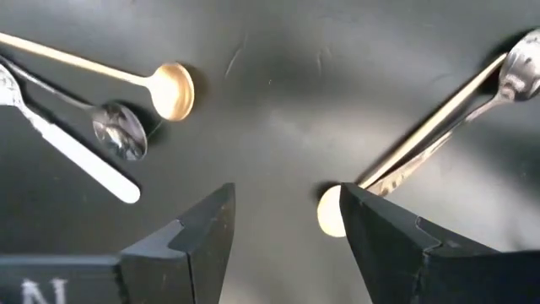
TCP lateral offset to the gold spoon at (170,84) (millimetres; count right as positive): -79
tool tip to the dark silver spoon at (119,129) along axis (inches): 3.6
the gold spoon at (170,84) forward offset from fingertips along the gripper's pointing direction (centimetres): 9.9
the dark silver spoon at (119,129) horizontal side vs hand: left
